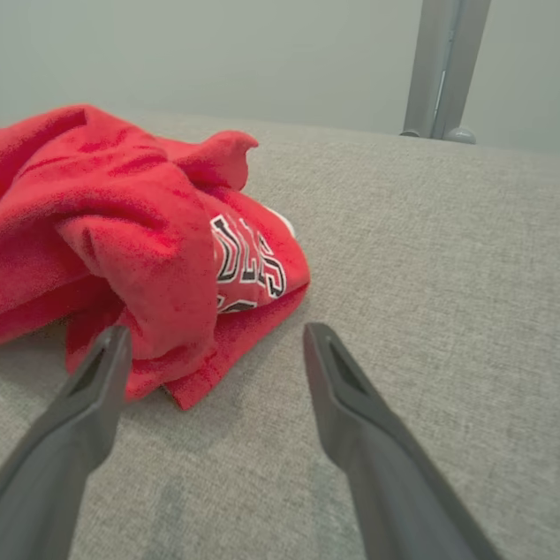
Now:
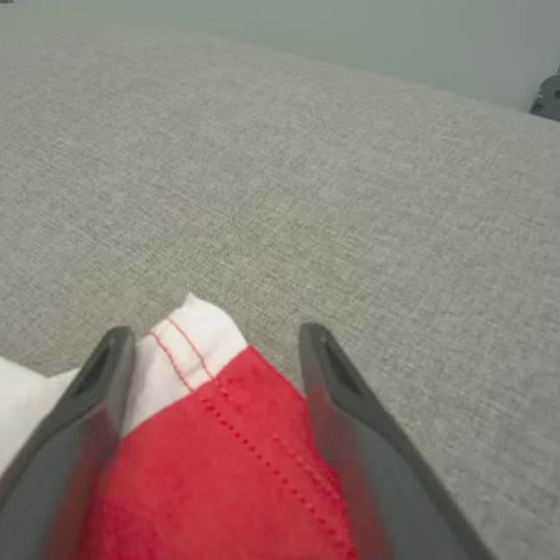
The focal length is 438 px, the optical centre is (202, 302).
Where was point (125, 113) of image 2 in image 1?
hidden
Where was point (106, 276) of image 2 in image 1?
hidden
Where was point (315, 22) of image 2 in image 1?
[238, 114]
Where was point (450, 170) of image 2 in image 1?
[319, 146]
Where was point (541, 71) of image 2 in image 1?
[394, 130]
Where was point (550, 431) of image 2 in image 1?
[368, 216]
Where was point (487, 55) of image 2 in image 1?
[357, 125]
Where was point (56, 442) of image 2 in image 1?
on the gripper
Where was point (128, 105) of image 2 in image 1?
hidden
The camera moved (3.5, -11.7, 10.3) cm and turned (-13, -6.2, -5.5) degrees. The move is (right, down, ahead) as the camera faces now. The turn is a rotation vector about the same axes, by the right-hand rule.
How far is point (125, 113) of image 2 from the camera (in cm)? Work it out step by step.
In image 1: hidden, so can't triangulate
Depth by eye ≈ 21.8 cm
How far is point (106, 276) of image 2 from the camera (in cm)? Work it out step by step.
In image 1: hidden, so can't triangulate
Depth by eye ≈ 15.4 cm
